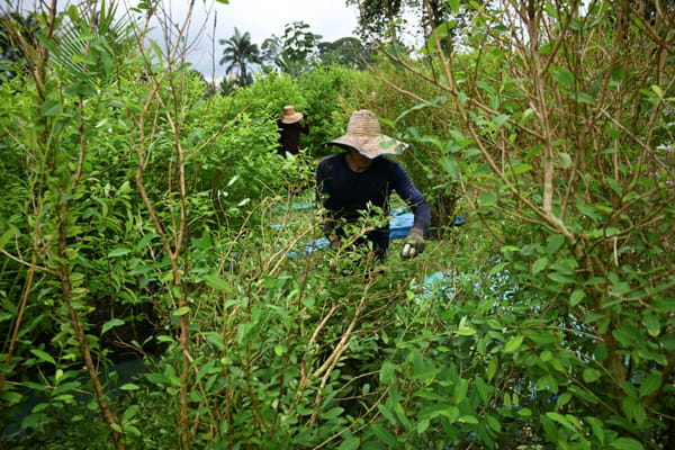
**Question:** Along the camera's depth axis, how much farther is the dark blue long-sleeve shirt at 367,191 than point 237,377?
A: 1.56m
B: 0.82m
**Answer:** A

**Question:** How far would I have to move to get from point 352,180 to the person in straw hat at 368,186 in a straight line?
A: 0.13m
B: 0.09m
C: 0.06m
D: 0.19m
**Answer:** B

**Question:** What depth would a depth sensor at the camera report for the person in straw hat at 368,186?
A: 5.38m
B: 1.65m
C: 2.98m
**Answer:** C

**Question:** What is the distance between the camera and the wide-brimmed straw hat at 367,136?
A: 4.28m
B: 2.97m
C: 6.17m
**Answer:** B

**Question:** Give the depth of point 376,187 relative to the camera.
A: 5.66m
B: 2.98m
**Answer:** B

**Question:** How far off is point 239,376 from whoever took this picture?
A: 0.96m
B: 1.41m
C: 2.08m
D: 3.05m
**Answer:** B

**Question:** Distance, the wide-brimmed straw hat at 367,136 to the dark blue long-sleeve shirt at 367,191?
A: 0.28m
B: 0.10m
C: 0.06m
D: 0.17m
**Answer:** A

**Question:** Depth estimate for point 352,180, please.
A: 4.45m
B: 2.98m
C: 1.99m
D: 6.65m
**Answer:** B

